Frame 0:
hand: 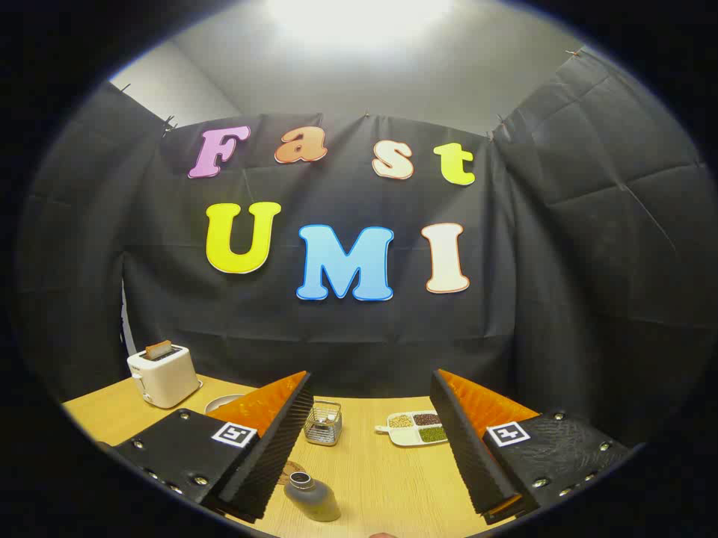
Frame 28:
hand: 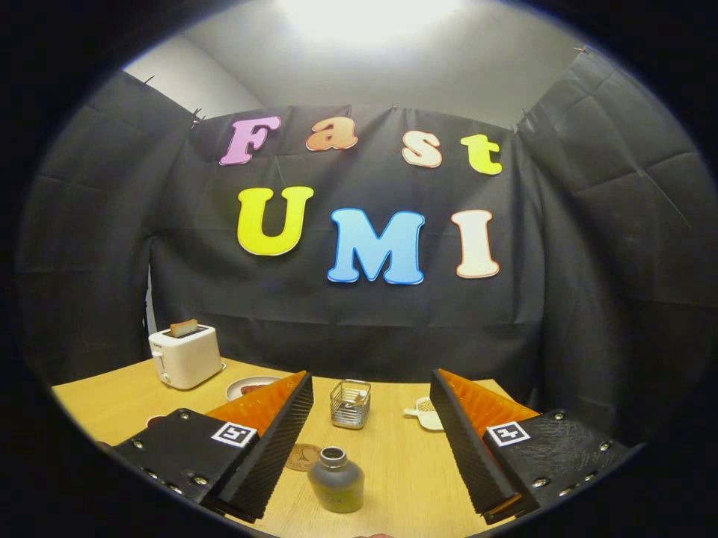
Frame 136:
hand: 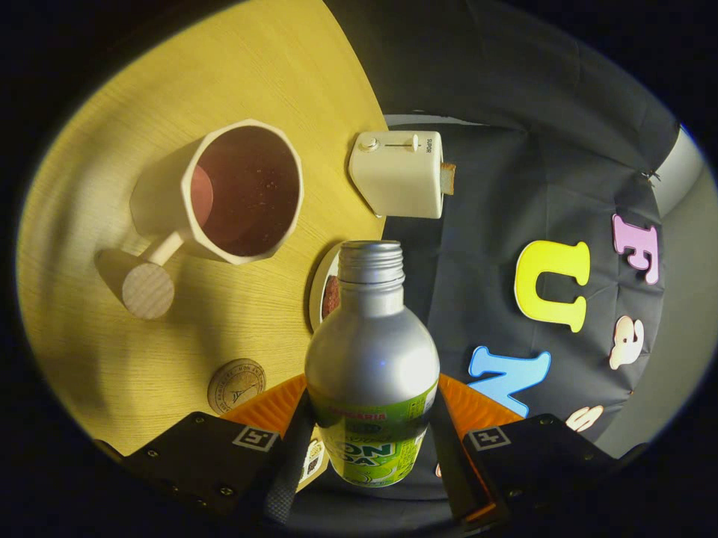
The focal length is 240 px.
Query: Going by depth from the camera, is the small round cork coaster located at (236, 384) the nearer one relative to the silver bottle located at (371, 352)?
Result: Nope
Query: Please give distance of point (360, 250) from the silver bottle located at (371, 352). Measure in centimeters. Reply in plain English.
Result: The vector from point (360, 250) to the silver bottle located at (371, 352) has a length of 5 centimeters.
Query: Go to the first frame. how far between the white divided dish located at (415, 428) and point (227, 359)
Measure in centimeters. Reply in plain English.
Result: The distance separating the white divided dish located at (415, 428) and point (227, 359) is roughly 69 centimeters.
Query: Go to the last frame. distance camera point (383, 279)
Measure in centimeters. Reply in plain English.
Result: In camera coordinates, point (383, 279) has a depth of 10 centimeters.
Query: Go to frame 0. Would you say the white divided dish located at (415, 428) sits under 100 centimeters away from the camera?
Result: Yep
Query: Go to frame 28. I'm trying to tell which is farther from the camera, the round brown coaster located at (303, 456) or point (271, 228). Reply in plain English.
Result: Depth comparison of the round brown coaster located at (303, 456) and point (271, 228): the farther is point (271, 228).
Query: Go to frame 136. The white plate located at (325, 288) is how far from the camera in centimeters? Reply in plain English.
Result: The white plate located at (325, 288) appears at a camera distance of 38 centimeters.
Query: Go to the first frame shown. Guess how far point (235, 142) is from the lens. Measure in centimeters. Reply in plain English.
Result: The distance between the lens and point (235, 142) is 88 centimeters.
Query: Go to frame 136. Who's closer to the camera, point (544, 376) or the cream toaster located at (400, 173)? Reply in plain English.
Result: Comparing point (544, 376) with the cream toaster located at (400, 173), the nearer to the camera is the cream toaster located at (400, 173).
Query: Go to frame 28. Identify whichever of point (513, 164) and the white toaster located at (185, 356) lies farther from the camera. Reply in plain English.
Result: Depth comparison of point (513, 164) and the white toaster located at (185, 356): the farther is point (513, 164).
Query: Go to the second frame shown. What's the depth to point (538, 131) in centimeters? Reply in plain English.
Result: The range from the camera to point (538, 131) is 69 centimeters.
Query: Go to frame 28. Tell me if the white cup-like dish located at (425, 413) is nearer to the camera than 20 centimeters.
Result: Nope
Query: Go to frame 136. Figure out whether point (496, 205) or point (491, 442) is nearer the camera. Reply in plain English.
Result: Of point (491, 442) and point (496, 205), the one in front from the camera's view is point (491, 442).
